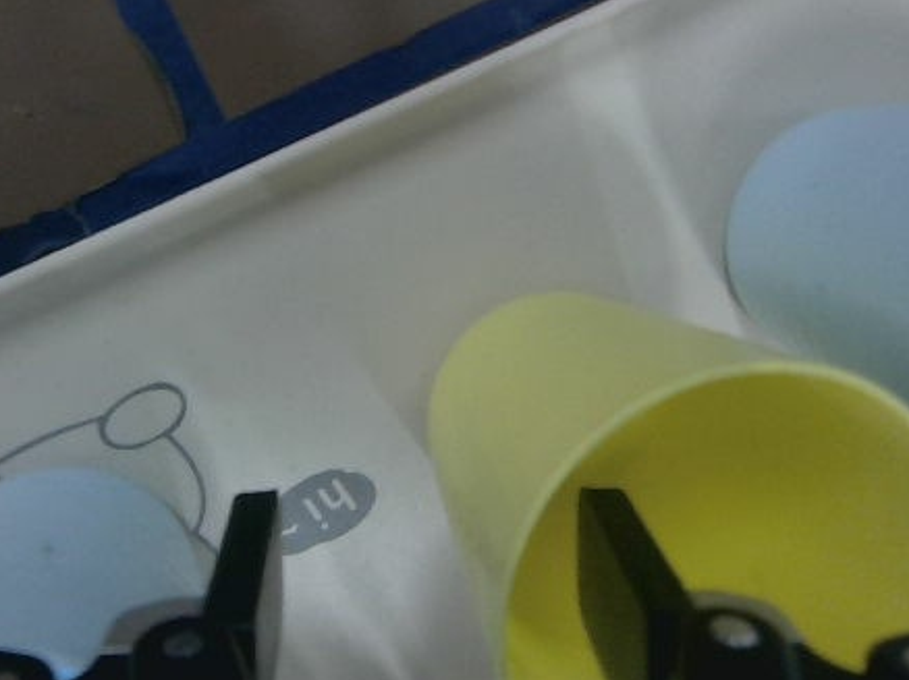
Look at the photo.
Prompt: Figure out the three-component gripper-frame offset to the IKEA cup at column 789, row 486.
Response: 67 mm right; 4 mm up; 15 mm forward

